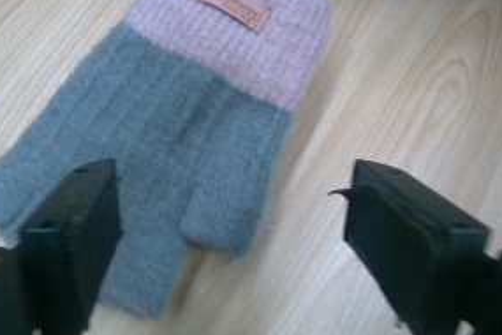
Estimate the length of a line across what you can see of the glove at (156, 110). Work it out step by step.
Physical size: about 9.8 cm
Opposite edges: (90, 53), (263, 203)
Size in pixels = sqrt((263 - 90)^2 + (203 - 53)^2) = 229 px
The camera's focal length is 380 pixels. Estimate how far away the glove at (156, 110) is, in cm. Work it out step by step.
Distance = focal length * physical size / size in pixels = 380 * 9.8 / 229 = 16.3 cm
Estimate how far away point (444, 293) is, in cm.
7.2
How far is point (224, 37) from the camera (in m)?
0.15
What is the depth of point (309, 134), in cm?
18.3
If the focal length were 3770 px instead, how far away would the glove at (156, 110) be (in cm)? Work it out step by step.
Distance = focal length * physical size / size in pixels = 3770 * 9.8 / 229 = 161.3 cm
